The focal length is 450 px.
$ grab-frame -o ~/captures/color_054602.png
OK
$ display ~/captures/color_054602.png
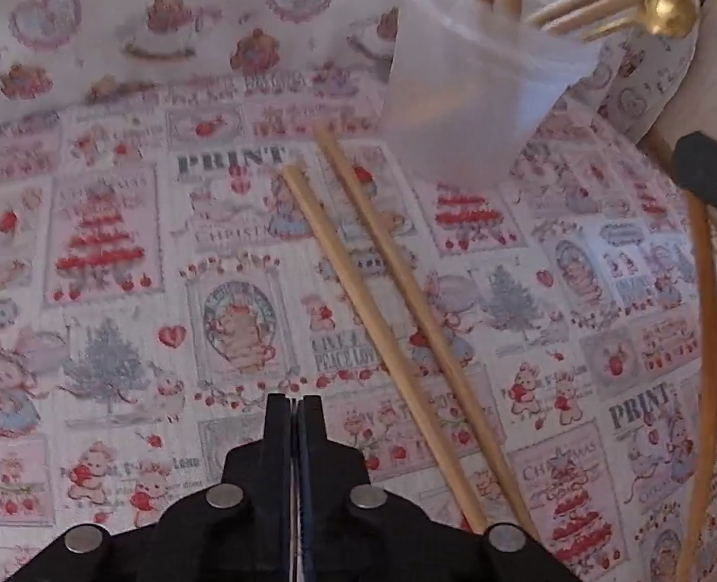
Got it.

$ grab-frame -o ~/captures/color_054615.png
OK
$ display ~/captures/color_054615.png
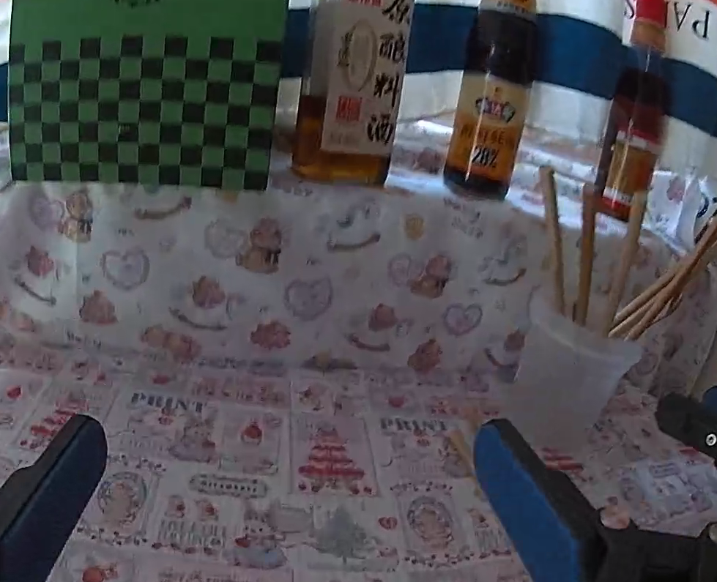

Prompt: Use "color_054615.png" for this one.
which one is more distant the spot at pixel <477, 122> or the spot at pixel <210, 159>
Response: Given the spot at pixel <477, 122> and the spot at pixel <210, 159>, the farther one from the lens is the spot at pixel <477, 122>.

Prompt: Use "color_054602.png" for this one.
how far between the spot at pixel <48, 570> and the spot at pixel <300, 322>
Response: distance from the spot at pixel <48, 570> to the spot at pixel <300, 322> is roughly 5 inches

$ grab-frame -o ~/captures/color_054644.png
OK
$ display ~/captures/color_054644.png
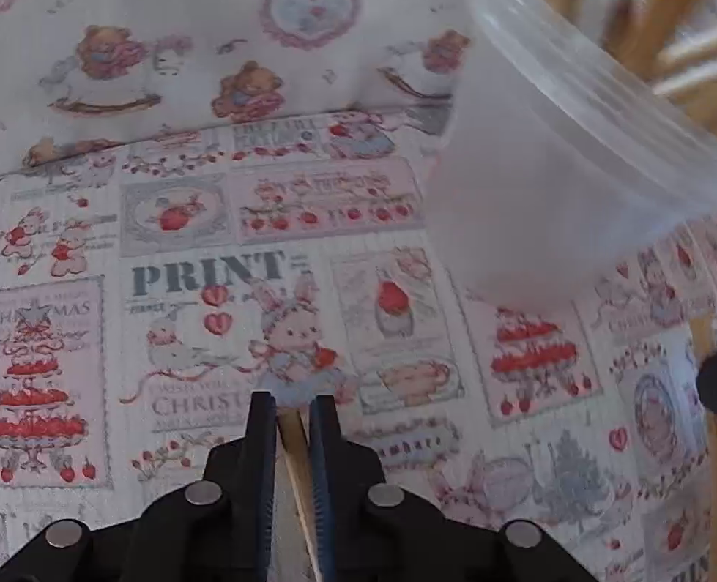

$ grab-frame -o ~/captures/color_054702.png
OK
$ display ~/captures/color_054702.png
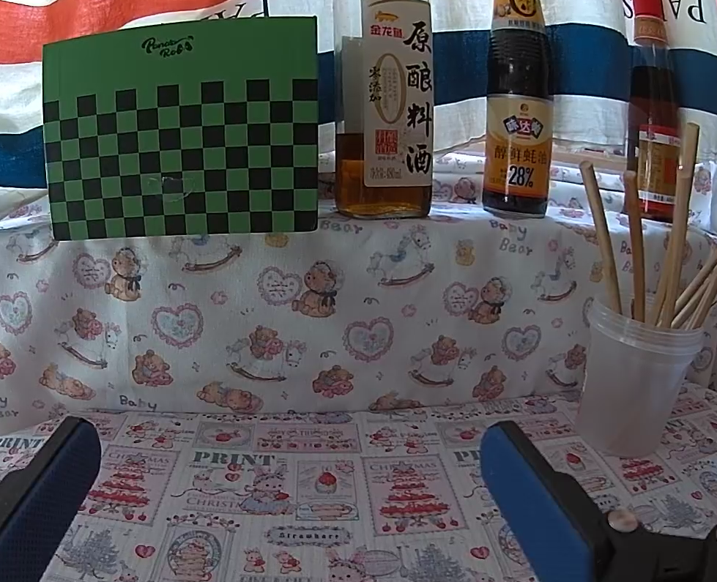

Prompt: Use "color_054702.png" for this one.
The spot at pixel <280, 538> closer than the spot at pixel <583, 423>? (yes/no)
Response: Yes.

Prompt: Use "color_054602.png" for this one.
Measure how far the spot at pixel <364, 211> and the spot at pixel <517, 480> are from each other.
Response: The spot at pixel <517, 480> lies at a distance from the spot at pixel <364, 211> of about 5 inches.

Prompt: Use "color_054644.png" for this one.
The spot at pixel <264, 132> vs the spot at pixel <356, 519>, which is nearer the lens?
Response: Of the spot at pixel <264, 132> and the spot at pixel <356, 519>, the lower depth value goes to the spot at pixel <356, 519>.

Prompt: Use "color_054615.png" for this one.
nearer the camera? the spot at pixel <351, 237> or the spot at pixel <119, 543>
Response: Of the spot at pixel <119, 543> and the spot at pixel <351, 237>, the one nearer the lens is the spot at pixel <119, 543>.

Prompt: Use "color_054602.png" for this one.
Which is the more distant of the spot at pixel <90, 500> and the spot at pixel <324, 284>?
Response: Of the spot at pixel <90, 500> and the spot at pixel <324, 284>, the camera is farther from the spot at pixel <324, 284>.

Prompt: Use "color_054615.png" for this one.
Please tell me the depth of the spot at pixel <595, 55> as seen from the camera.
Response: The camera sees the spot at pixel <595, 55> at a depth of 12 inches.

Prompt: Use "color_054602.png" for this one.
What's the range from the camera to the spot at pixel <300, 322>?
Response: The distance from the camera to the spot at pixel <300, 322> is 7 inches.

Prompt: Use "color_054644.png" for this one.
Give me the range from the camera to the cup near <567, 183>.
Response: The cup near <567, 183> lies at roughly 4 inches from the camera.

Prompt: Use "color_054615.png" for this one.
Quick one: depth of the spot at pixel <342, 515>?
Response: The estimated depth of the spot at pixel <342, 515> from the camera is 9 inches.

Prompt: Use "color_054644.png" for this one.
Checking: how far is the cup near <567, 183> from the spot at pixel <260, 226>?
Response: The distance from the cup near <567, 183> to the spot at pixel <260, 226> is 4 inches.

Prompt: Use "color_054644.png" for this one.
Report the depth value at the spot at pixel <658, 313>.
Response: The spot at pixel <658, 313> appears at a camera distance of 7 inches.

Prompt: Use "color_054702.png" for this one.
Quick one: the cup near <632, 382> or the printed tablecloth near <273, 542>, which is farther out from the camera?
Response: Of the printed tablecloth near <273, 542> and the cup near <632, 382>, the more remote from the camera is the cup.

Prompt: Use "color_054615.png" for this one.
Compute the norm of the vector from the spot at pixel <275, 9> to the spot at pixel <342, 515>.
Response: Measured in 3D, the distance from the spot at pixel <275, 9> to the spot at pixel <342, 515> is 11 inches.

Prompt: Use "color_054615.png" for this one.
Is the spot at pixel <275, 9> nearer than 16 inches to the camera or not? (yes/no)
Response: Yes.

